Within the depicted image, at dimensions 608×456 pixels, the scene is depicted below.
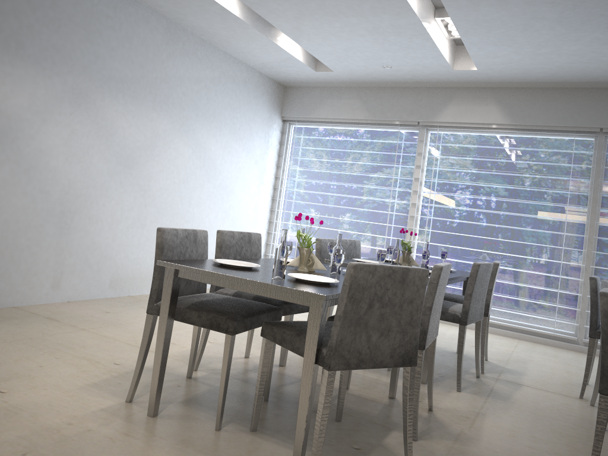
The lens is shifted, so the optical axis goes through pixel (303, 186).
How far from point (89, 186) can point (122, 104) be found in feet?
2.42

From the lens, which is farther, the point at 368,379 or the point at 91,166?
the point at 91,166

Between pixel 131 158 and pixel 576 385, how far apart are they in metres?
3.83

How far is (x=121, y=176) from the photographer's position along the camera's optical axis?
4.43 m

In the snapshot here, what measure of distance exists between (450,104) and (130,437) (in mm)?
4706

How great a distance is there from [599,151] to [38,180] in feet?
16.2

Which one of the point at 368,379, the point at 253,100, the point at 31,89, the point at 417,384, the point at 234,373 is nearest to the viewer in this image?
the point at 417,384

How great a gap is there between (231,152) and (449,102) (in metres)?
2.43

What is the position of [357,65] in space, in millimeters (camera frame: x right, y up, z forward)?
(547, 1239, 5347)

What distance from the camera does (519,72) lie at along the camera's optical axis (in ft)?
16.1

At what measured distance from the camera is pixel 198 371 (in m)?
2.80

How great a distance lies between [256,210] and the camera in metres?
6.33

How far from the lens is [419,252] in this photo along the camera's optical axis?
229 inches

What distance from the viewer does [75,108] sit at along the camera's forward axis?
3.97 meters

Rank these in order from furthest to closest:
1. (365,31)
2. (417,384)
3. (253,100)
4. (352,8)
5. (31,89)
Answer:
(253,100) → (365,31) → (352,8) → (31,89) → (417,384)

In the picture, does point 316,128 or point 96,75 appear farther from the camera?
point 316,128

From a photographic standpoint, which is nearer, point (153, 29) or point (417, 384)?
point (417, 384)

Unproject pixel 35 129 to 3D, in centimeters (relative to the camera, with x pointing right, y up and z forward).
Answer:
(-189, 40, 370)

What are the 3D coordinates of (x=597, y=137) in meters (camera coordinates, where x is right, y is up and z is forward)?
(2.86, 0.48, 5.11)

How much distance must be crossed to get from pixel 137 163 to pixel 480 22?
3.02m

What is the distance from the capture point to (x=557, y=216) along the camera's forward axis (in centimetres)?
522

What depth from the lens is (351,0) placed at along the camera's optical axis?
3.82 m

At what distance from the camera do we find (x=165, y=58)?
15.6ft
